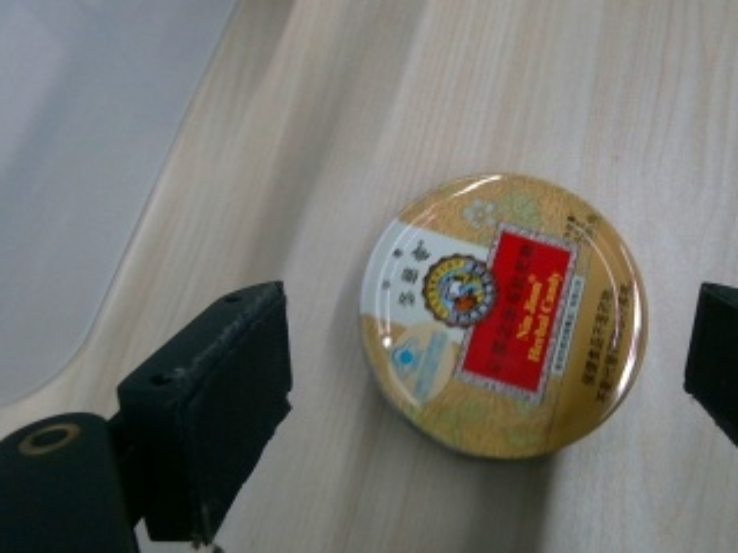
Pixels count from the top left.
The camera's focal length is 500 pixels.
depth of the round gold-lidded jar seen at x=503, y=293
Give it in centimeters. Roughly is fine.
12 cm
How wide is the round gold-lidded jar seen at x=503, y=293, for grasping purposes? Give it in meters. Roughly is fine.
0.07 m
